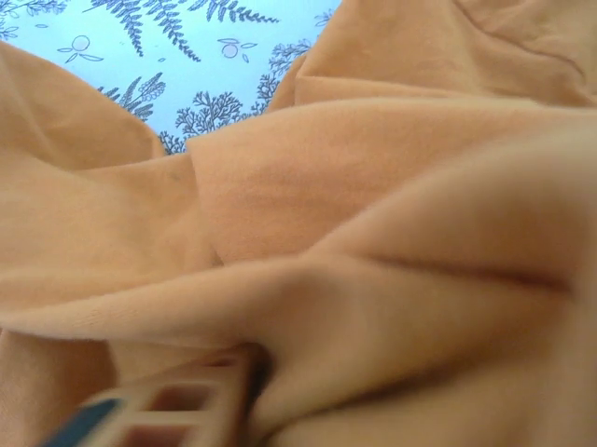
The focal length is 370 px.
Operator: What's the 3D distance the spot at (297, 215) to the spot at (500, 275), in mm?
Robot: About 53 millimetres.
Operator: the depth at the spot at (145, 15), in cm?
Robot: About 18.0 centimetres.
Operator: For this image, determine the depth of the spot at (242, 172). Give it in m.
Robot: About 0.106 metres.
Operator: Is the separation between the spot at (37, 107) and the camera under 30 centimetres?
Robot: Yes.
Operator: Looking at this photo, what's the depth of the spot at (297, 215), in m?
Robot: About 0.105 metres.
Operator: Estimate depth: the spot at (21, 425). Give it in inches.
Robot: About 3.8 inches.
